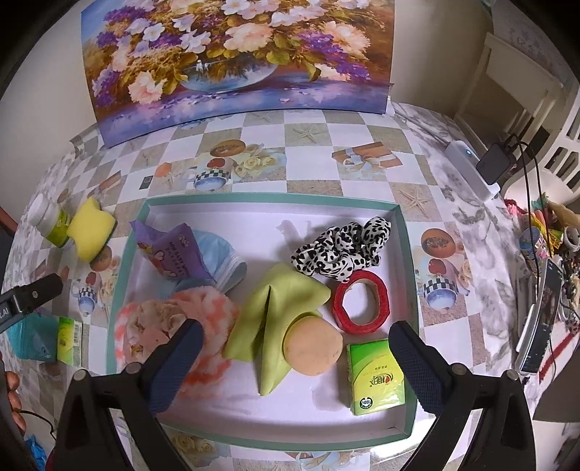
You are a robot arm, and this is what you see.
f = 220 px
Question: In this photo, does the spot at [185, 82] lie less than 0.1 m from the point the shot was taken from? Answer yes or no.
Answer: no

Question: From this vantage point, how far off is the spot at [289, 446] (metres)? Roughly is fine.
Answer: Seen from the camera, the spot at [289, 446] lies at a depth of 0.13 m.

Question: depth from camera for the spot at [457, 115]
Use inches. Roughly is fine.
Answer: In this image, the depth of the spot at [457, 115] is roughly 14 in.

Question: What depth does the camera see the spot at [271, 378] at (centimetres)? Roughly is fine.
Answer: From the viewpoint of this photo, the spot at [271, 378] is 16 cm away.

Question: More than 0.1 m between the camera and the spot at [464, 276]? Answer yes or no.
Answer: yes

